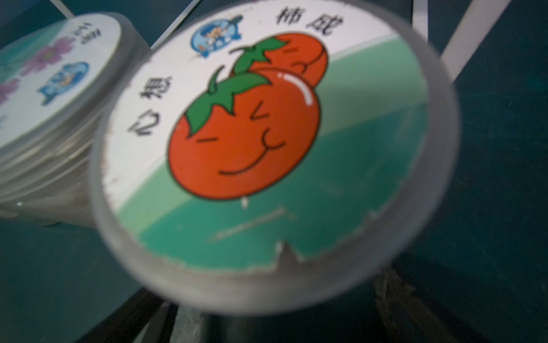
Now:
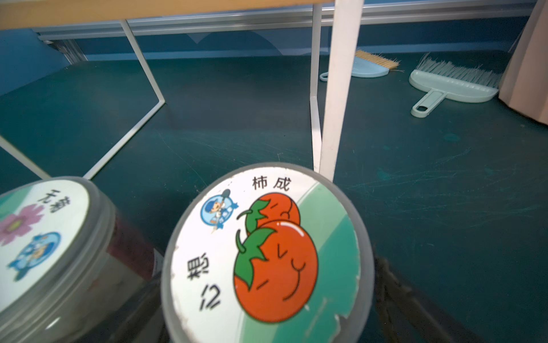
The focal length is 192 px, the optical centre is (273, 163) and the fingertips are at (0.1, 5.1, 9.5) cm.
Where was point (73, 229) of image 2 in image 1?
[102, 60]
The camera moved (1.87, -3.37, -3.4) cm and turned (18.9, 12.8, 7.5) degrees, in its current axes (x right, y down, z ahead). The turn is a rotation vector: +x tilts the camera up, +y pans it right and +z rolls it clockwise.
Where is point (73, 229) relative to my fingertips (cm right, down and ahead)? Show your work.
Same point in image 1: (102, 60)
Lens distortion: small, but non-square pixels can throw off triangulation
Depth by eye ≈ 9.3 cm
Right of the camera ≈ -9.7 cm
Down from the camera ≈ 3.0 cm
From the fingertips = (right, down, depth) - fingertips = (-9.7, 3.0, 9.3) - (0.1, 5.1, 9.5) = (-9.8, -2.1, -0.2) cm
Would the fingertips close on that exact spot? no
